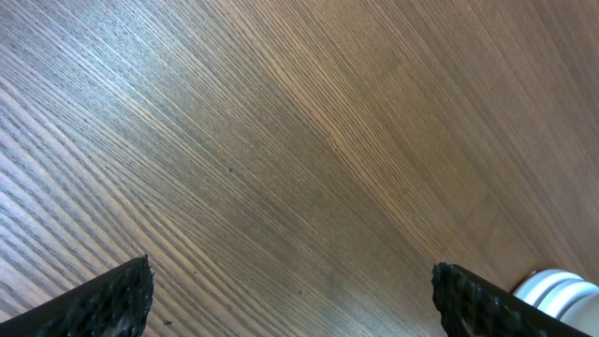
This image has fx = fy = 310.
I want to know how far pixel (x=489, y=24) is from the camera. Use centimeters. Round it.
It's about 30 cm away.
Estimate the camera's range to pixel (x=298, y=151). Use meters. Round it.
Looks like 0.23 m.
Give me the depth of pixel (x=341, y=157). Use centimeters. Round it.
24 cm.
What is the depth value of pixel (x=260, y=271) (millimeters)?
Roughly 222 mm.
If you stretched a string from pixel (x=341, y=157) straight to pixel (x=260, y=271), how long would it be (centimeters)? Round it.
Around 11 cm, point to point.
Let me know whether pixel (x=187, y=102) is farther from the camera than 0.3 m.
No
